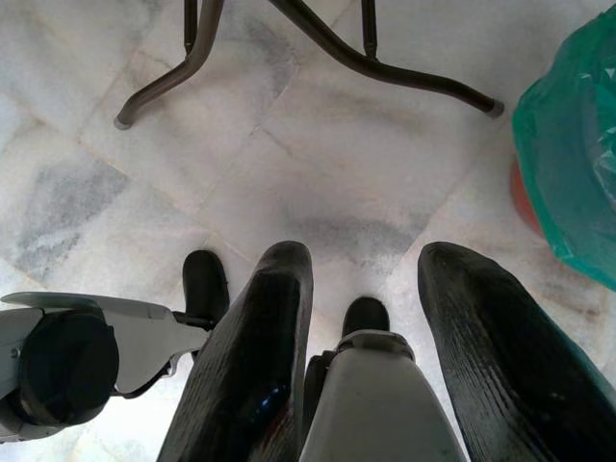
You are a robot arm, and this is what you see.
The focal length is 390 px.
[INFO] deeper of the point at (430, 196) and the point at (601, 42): The point at (430, 196)
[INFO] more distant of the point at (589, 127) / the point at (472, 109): The point at (472, 109)
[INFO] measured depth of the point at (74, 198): 0.704 metres
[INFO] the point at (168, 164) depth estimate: 0.687 metres
